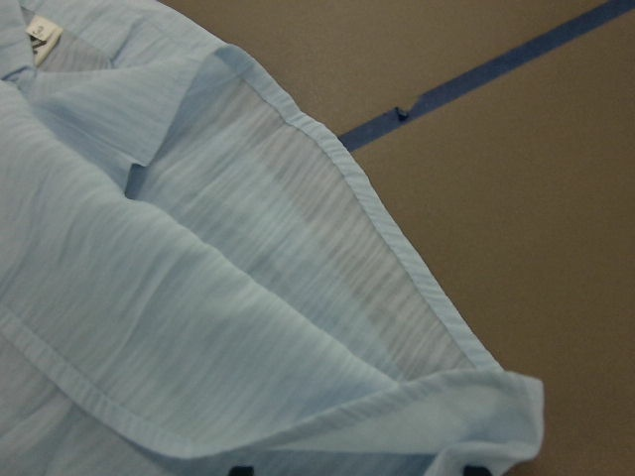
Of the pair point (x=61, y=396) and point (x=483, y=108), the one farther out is point (x=483, y=108).
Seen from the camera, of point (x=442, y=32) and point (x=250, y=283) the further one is point (x=442, y=32).
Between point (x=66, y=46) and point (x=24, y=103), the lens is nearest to point (x=24, y=103).
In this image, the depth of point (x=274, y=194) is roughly 0.19m.
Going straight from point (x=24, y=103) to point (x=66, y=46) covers 0.06m.
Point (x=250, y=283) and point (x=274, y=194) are 0.04m apart.
